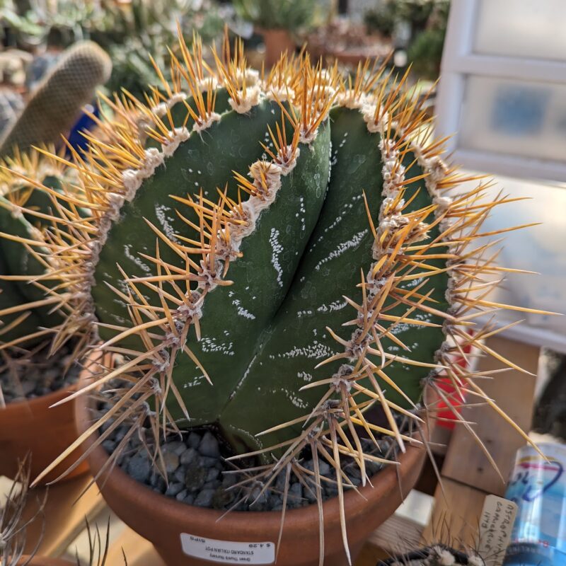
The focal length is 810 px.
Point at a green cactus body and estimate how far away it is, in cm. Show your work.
Position in the image: (327, 297)
Edge pixels: (285, 439), (378, 136)
Apparent size = sqrt((378 - 285)^2 + (439 - 136)^2) = 317 px
Actual size: about 14.2 cm
Distance = focal length * actual size / apparent size = 810 * 14.2 / 317 = 36.3 cm
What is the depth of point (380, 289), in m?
0.33
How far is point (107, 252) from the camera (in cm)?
36.4
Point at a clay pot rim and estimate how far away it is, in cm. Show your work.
Position in the image: (233, 516)
Edge pixels: (92, 468), (403, 496)
Apparent size = sqrt((403 - 92)^2 + (496 - 468)^2) = 312 px
Actual size: about 14.8 cm
Distance = focal length * actual size / apparent size = 810 * 14.8 / 312 = 38.4 cm
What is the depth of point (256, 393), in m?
0.38
